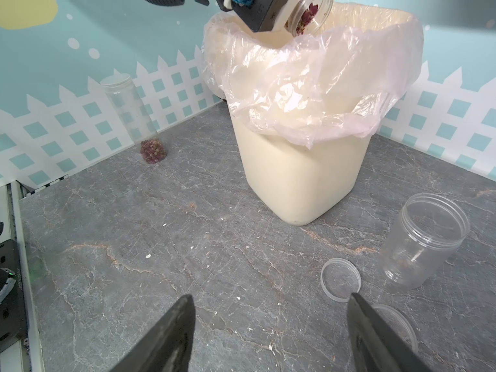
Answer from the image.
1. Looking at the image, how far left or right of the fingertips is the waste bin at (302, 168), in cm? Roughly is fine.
right: 4 cm
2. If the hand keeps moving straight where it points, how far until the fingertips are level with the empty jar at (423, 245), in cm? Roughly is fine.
roughly 12 cm
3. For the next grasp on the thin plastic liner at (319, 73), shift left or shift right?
right
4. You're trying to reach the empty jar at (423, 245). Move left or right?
right
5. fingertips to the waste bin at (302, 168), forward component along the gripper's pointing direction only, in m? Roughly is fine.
roughly 0.20 m
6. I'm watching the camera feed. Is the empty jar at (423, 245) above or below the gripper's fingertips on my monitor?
above
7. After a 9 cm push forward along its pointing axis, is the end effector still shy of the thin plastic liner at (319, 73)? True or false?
true
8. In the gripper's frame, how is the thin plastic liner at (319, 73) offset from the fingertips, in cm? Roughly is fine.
right: 4 cm, then up: 9 cm, then forward: 13 cm
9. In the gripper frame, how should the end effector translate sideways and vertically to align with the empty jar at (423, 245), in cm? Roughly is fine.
right: 16 cm, then down: 7 cm
